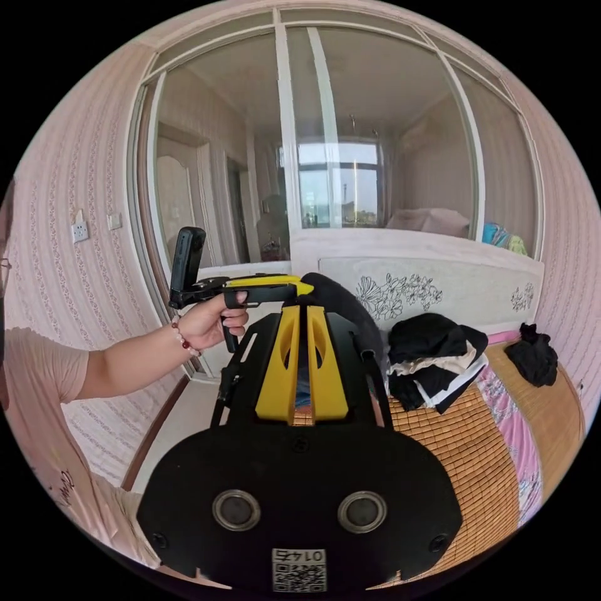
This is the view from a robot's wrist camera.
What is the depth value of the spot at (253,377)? 7.0 cm
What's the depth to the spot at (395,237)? 49.8 cm
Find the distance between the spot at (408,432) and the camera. 42.1 cm
